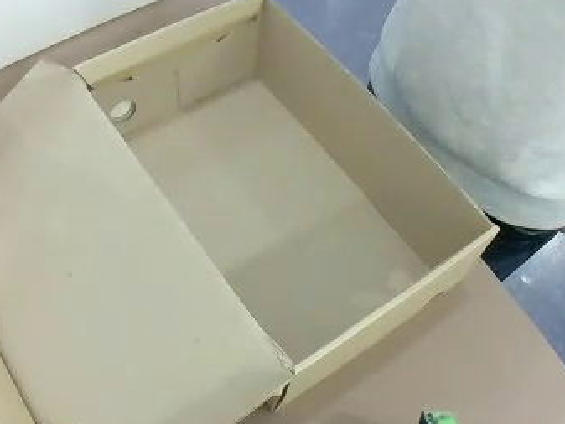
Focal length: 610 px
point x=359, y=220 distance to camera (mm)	602
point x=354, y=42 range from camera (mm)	2166
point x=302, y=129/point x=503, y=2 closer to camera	point x=503, y=2
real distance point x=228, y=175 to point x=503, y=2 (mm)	323
